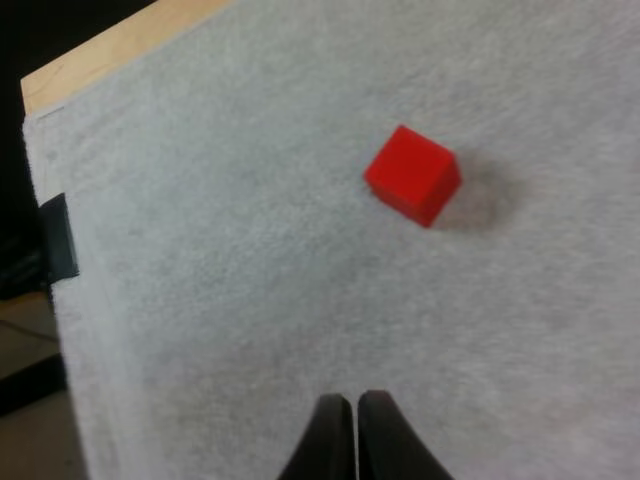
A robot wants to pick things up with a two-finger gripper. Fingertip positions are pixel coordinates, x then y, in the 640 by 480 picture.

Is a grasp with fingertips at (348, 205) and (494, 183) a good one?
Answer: Yes

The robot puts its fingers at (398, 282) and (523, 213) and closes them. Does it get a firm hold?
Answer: No

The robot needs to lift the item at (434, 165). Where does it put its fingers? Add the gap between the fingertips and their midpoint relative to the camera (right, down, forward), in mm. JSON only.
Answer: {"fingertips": [[361, 221], [474, 148]], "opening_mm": 80, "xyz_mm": [51, -39, 368]}

